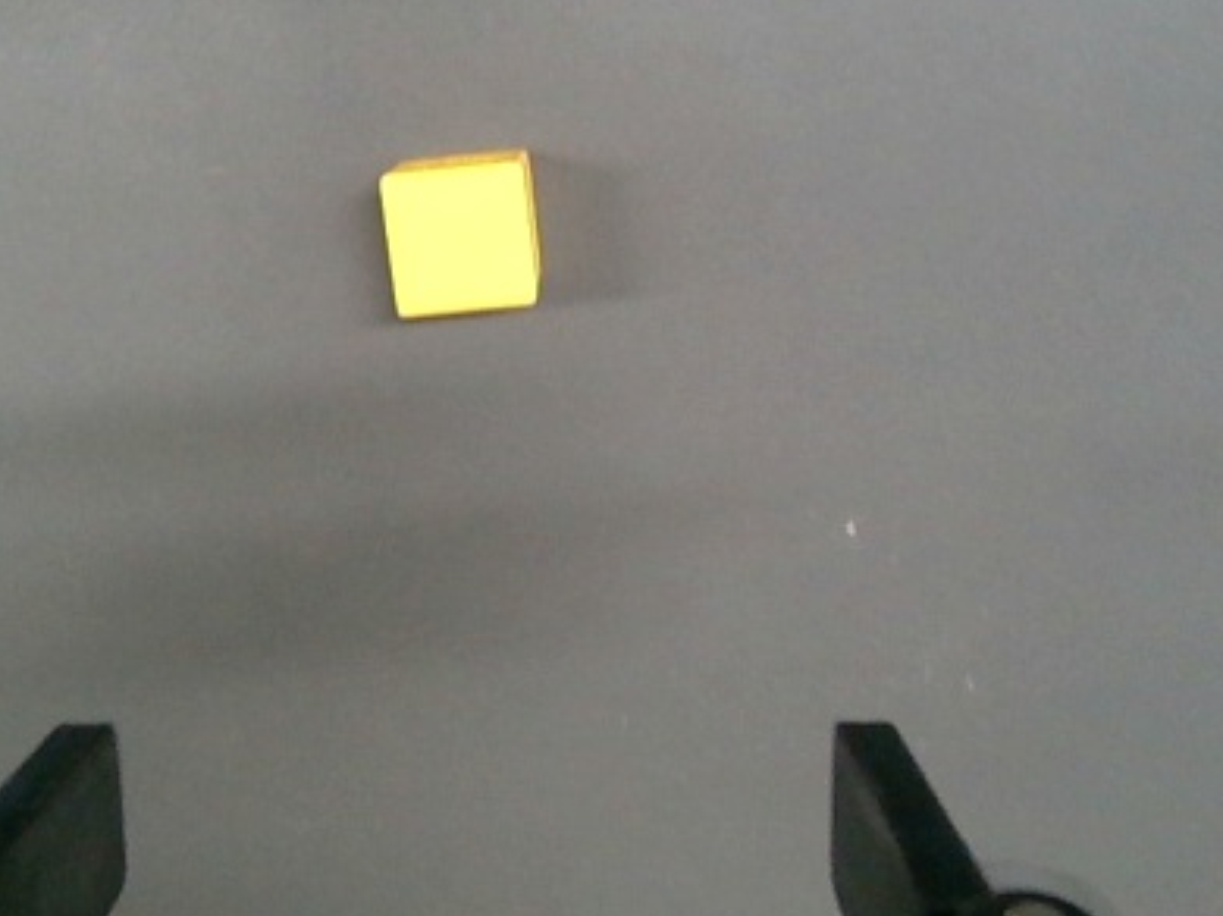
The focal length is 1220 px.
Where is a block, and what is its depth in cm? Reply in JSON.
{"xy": [465, 208], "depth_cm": 42.2}
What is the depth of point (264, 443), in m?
0.493
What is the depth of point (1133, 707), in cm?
50.8
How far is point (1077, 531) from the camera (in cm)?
49.2
